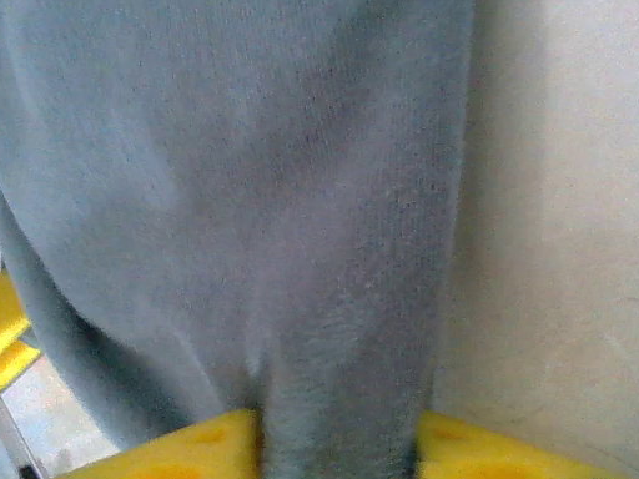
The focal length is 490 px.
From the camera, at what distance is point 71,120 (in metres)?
0.123

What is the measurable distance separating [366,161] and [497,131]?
20 mm

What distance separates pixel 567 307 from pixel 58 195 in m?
0.124

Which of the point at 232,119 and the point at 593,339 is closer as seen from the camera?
the point at 593,339

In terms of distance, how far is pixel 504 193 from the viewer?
0.076 meters

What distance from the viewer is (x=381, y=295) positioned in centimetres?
7.5

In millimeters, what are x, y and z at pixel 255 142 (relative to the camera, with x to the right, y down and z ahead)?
(-12, -18, 91)

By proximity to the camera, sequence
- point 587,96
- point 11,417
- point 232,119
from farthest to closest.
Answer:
point 11,417, point 232,119, point 587,96

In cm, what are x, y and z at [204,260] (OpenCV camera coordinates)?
(-2.5, 0.4, 10.5)

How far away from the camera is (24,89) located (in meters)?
0.133

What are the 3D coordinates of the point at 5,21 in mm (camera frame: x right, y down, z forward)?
(-86, -59, 134)

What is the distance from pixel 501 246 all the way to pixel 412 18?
0.037m

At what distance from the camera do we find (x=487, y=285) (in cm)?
8.2

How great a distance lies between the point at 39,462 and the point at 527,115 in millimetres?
507

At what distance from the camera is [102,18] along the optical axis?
111 millimetres

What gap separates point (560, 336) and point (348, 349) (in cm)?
3.3

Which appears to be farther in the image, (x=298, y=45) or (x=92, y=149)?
(x=92, y=149)

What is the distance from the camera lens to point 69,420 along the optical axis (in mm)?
306

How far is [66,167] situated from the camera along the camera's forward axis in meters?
0.127

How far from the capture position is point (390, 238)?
0.074 meters

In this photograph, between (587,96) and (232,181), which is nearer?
(587,96)

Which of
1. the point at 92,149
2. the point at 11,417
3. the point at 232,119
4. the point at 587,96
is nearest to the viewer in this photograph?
the point at 587,96

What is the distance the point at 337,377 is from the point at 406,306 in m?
0.016
